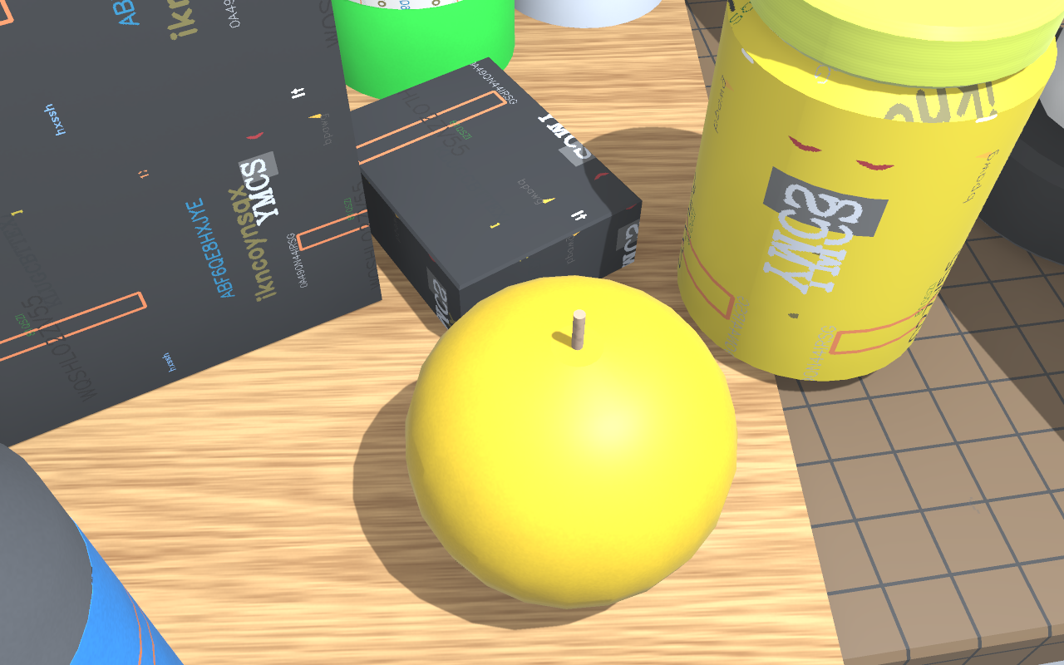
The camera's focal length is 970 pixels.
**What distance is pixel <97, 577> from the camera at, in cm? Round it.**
15

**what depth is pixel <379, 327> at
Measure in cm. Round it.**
30

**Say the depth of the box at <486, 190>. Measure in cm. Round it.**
29

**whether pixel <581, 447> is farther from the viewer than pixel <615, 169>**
no

